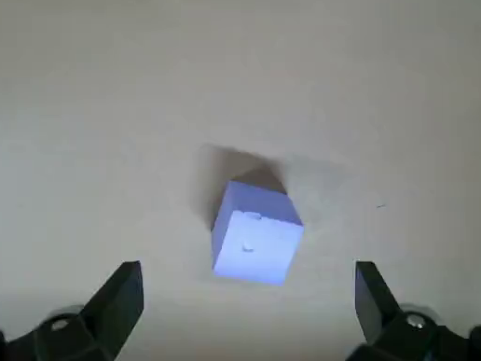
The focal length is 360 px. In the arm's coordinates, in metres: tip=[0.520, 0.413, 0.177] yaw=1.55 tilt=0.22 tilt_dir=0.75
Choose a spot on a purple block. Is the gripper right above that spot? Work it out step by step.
Purple block: at (256, 233)
Going straight down, the gripper lands at: (232, 149)
Error right in the picture ≈ 0.013 m
Error up in the picture ≈ -0.052 m
Picture right, in the arm's axes = (cos(yaw), sin(yaw)) = (cos(1.55), sin(1.55)) = (0.021, 1.000)
Picture up, in the arm's axes = (-sin(yaw), cos(yaw)) = (-1.000, 0.021)
Move = error right × picture right + error up × picture up = 0.013 × (0.021, 1.000) + (-0.052) × (-1.000, 0.021) = (0.052, 0.012) m
Target = tip + move = (0.520, 0.413) + (0.052, 0.012) = (0.572, 0.425) m
Length of the move = √(0.052² + 0.012²) = 0.053 m
Lined up (within 0.02 m)? 0.053 ≥ 0.02, so no
